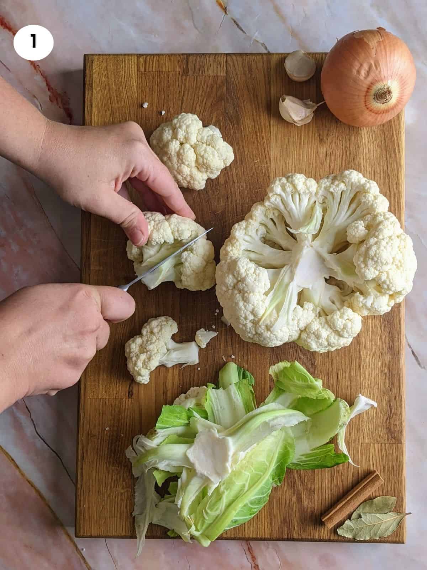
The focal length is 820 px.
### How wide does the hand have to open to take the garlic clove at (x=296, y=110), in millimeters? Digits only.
24

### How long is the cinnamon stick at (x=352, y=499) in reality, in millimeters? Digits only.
67

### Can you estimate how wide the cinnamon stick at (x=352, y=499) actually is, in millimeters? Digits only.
15

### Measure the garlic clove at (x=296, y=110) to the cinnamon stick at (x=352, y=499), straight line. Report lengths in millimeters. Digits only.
357

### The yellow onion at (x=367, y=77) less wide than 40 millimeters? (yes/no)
No

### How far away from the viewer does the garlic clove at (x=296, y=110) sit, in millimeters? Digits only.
746

